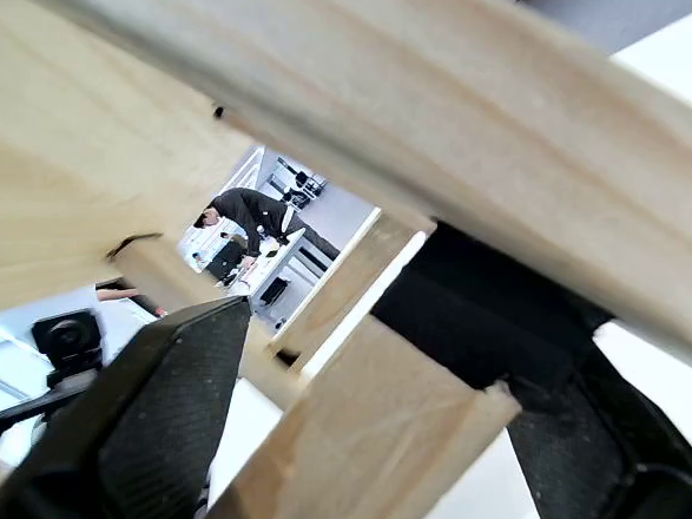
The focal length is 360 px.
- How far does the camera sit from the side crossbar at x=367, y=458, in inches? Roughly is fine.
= 2
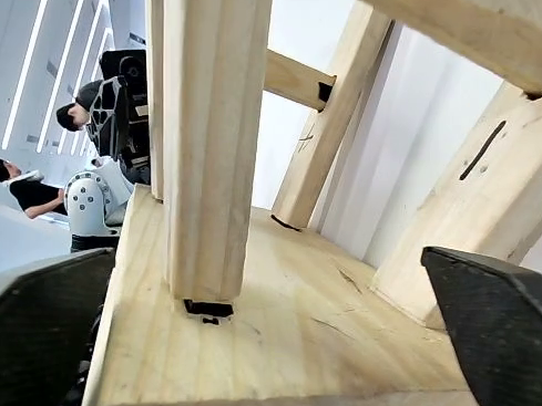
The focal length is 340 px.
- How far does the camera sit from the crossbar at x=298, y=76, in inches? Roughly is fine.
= 9
